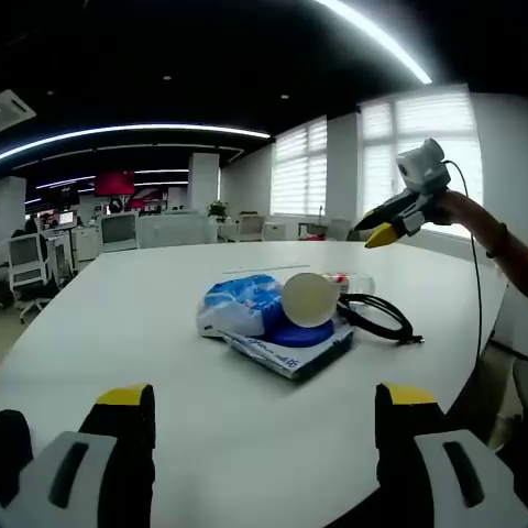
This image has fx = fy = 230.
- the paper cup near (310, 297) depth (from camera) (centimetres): 29.9
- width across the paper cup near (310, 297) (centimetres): 7.0
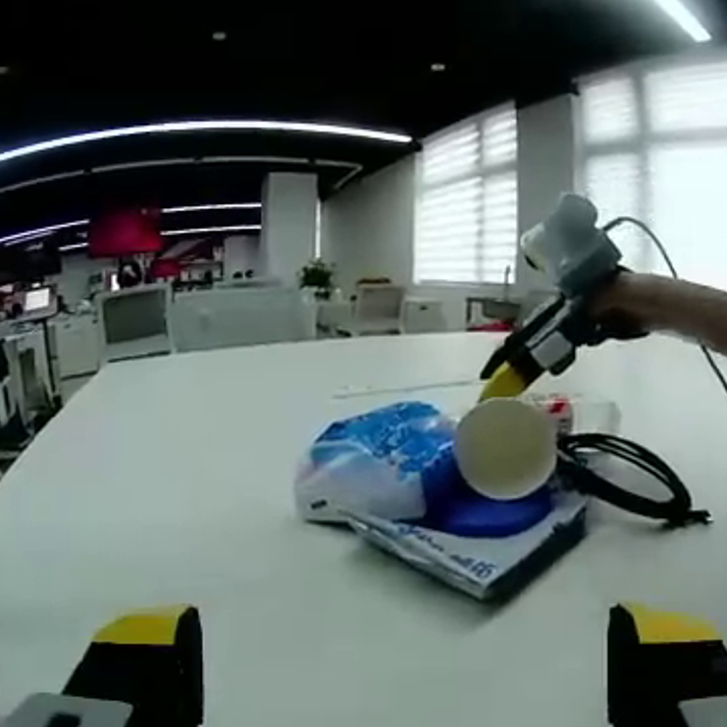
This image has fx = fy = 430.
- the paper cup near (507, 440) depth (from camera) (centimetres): 29.6
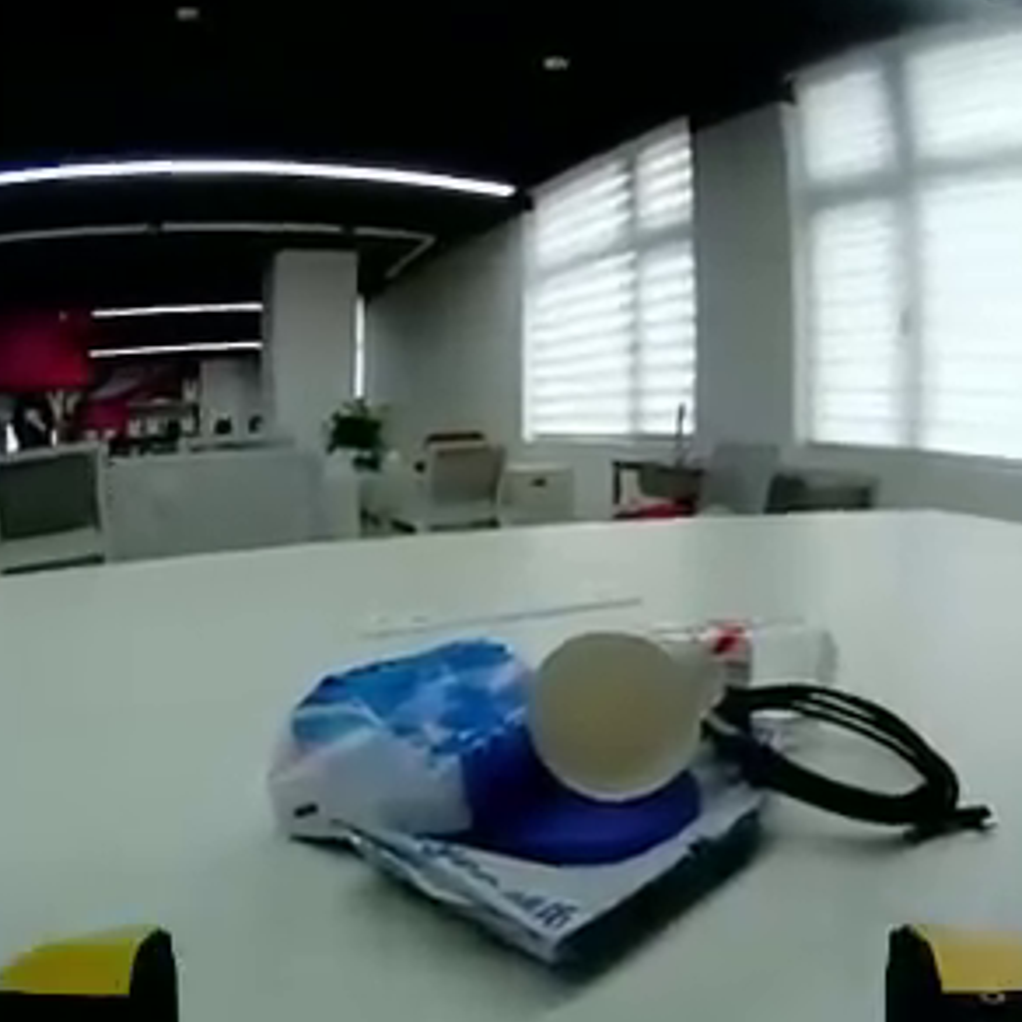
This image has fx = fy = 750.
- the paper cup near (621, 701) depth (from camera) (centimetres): 30.5
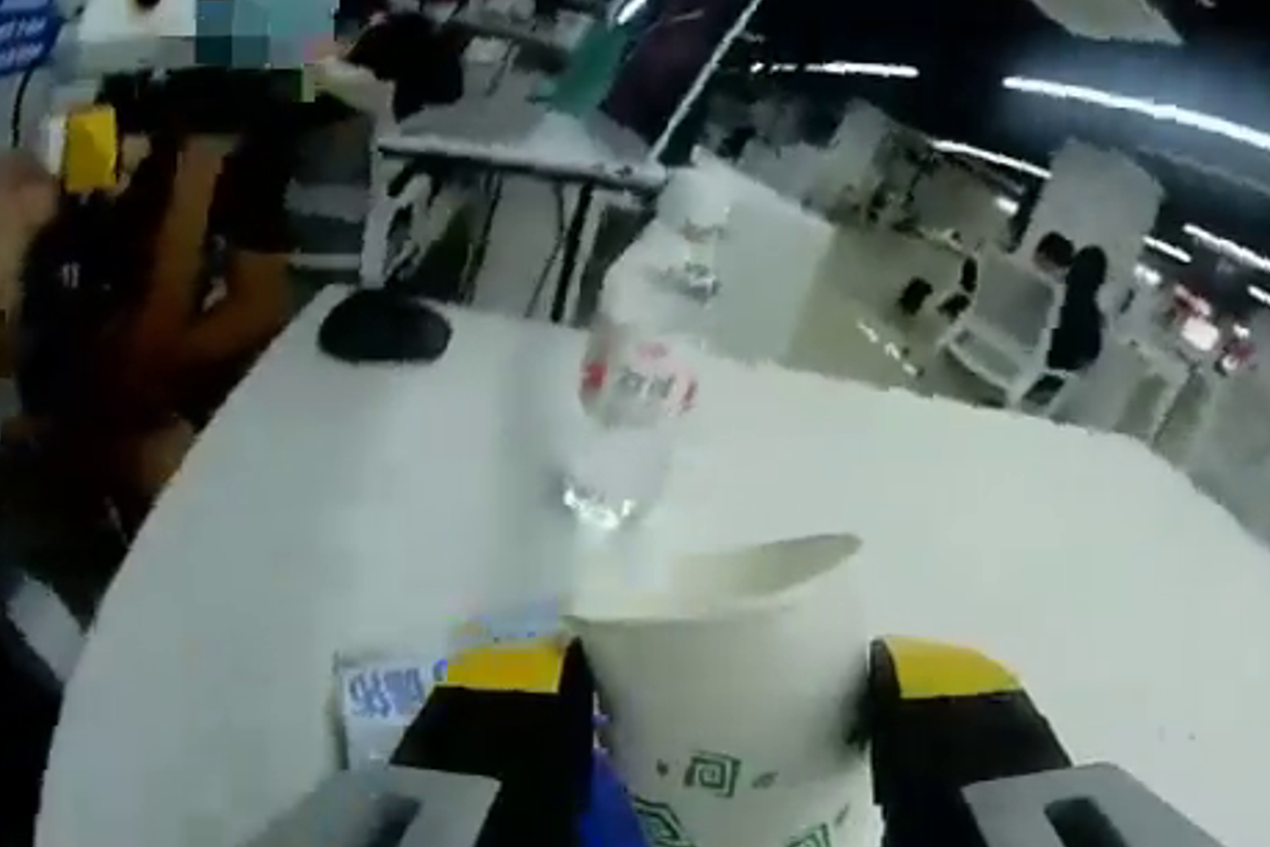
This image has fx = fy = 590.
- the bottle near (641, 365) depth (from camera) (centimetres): 25.9
